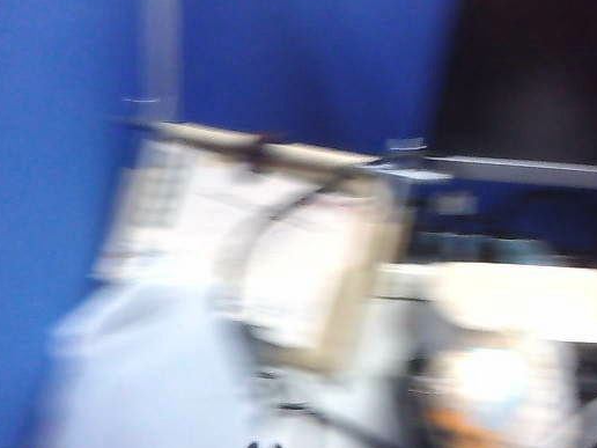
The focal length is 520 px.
Query: Out of the point at <23, 129> and the point at <547, 295>, which is closer in?
Result: the point at <23, 129>
Query: In three-dimensional space, how far apart are the point at <61, 305> and the point at <452, 142> in m?
Result: around 0.290 m
Query: Give me the depth of the point at <440, 87>. (Unit: m)
Result: around 0.383 m
Query: In this image, which is closer: the point at <205, 16> or the point at <107, 267>?
Result: the point at <107, 267>
Query: Which is further off, the point at <452, 142> or the point at <61, 305>?
Result: the point at <452, 142>
